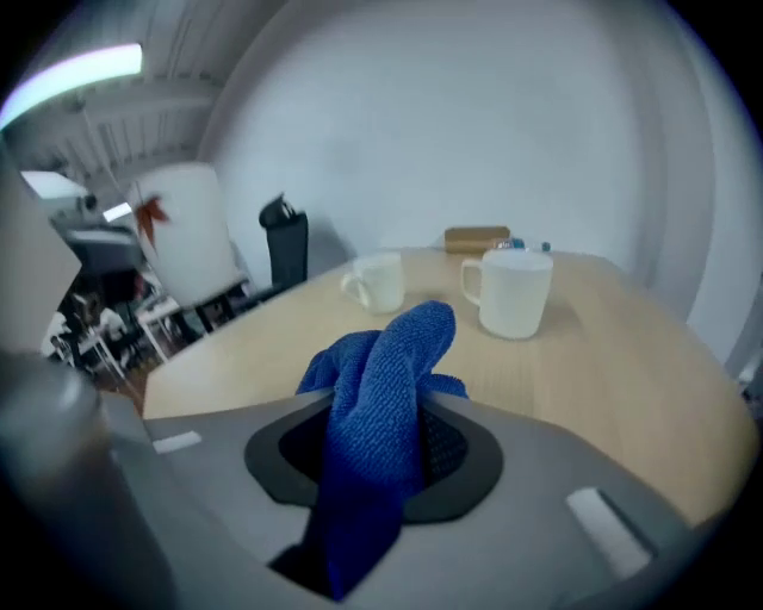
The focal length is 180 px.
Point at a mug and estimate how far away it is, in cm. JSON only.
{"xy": [374, 282], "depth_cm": 29.7}
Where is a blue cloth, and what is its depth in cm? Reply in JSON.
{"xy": [377, 372], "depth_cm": 7.9}
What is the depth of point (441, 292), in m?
0.362
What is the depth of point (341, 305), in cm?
38.3
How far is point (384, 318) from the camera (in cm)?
31.1
